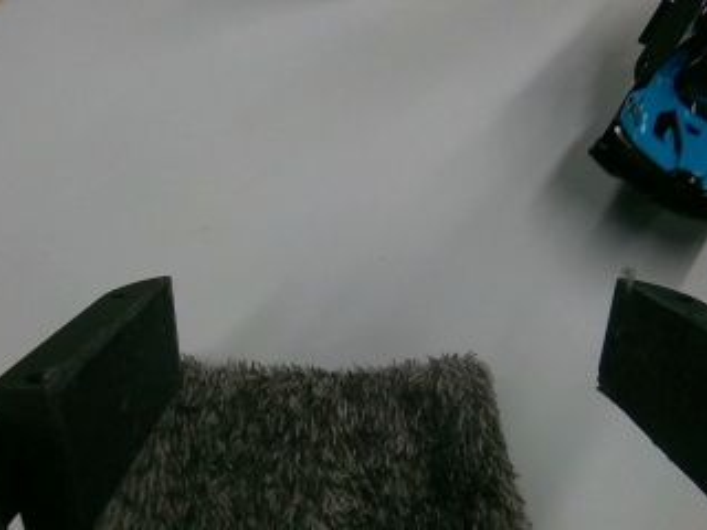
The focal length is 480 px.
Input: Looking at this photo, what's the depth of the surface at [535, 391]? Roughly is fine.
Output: 7 inches
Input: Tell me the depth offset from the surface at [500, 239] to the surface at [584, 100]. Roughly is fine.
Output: 2 inches
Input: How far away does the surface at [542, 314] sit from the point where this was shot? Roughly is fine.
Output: 8 inches
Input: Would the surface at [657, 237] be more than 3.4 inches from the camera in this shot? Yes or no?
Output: yes
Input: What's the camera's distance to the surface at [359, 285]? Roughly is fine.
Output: 8 inches
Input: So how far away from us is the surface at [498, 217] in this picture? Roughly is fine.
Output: 9 inches
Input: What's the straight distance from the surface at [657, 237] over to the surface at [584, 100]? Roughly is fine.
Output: 4 inches
